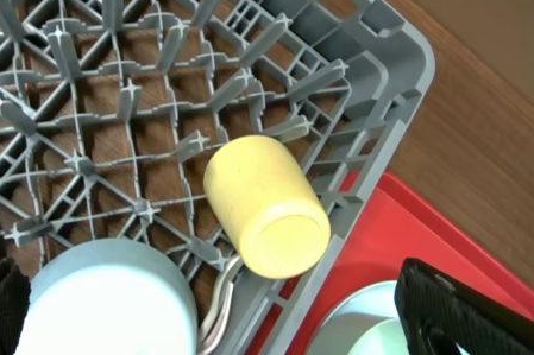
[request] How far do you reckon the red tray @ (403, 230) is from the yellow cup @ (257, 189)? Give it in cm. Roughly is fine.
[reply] Approximately 22 cm
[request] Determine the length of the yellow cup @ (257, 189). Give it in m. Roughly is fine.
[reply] Approximately 0.10 m
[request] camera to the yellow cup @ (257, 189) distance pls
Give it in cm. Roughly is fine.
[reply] Approximately 24 cm
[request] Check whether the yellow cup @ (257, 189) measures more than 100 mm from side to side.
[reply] No
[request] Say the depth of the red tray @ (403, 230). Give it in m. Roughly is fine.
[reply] Approximately 0.37 m
